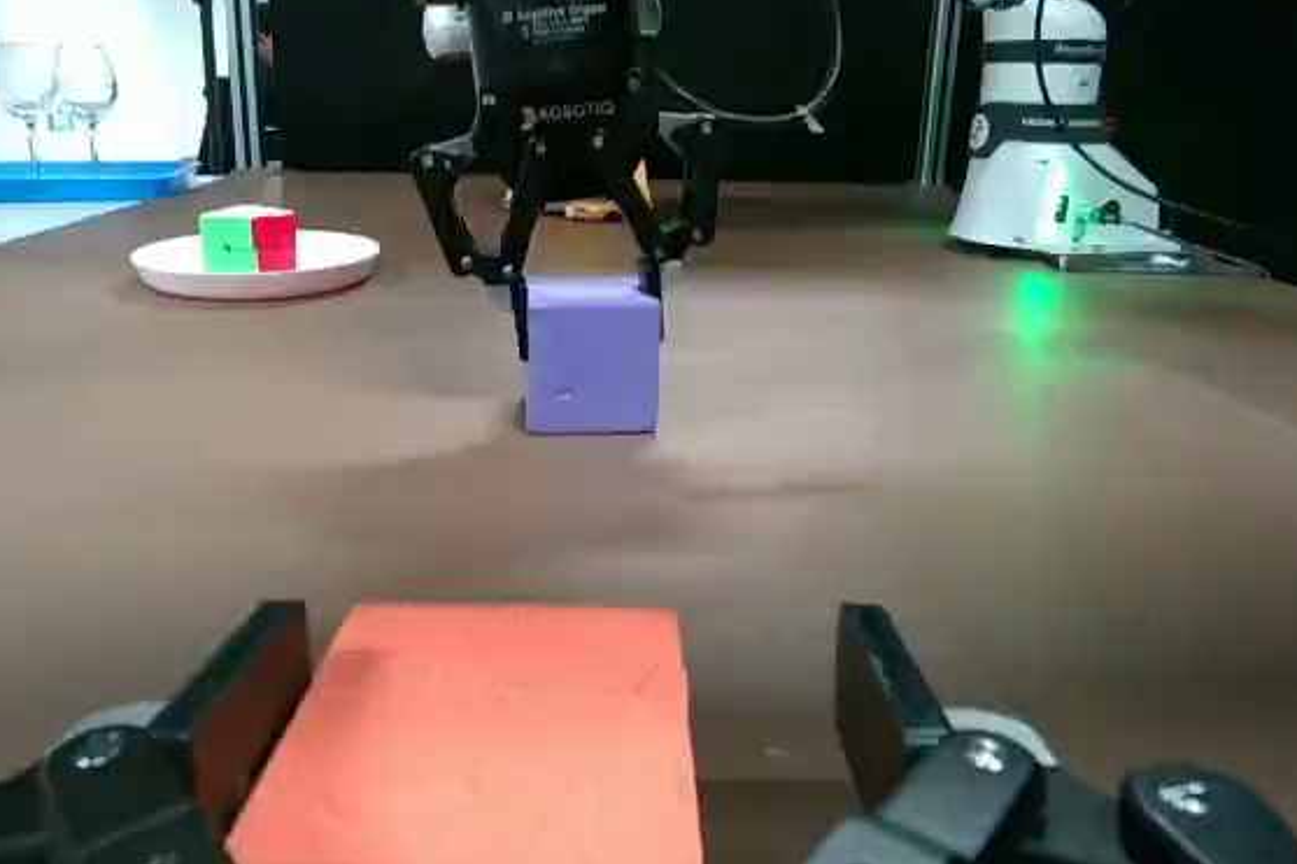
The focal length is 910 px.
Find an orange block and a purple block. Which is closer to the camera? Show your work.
Orange block: at (501, 732), depth ≈ 13.5 cm
Purple block: at (592, 352), depth ≈ 40.3 cm
Comparison: 13.5 < 40.3
Closer to the camera: orange block
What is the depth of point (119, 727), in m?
0.10
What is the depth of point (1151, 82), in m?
0.91
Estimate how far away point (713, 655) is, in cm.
25.5
